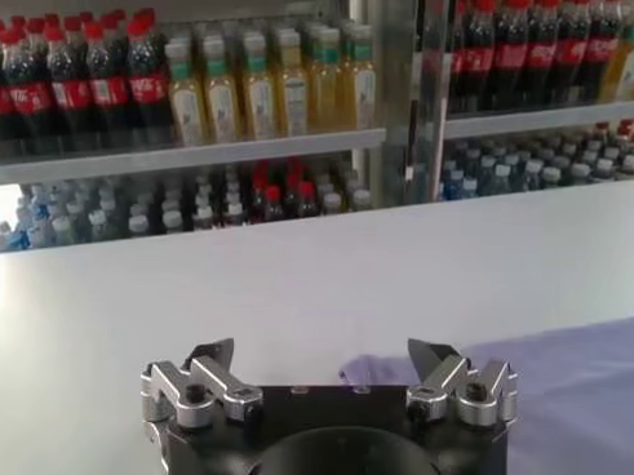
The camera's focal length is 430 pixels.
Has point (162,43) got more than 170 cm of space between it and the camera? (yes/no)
no

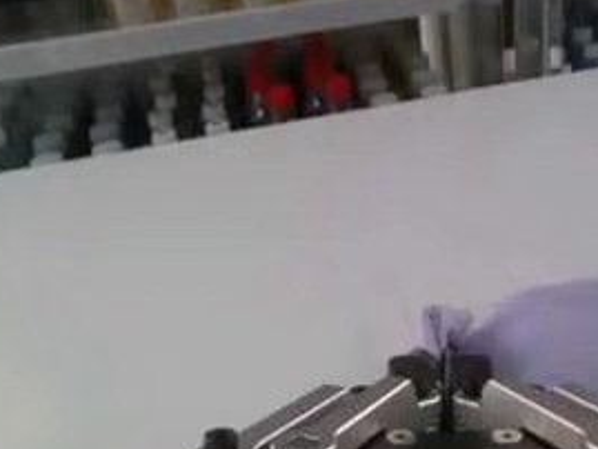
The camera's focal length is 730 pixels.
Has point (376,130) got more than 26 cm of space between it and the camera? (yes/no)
yes

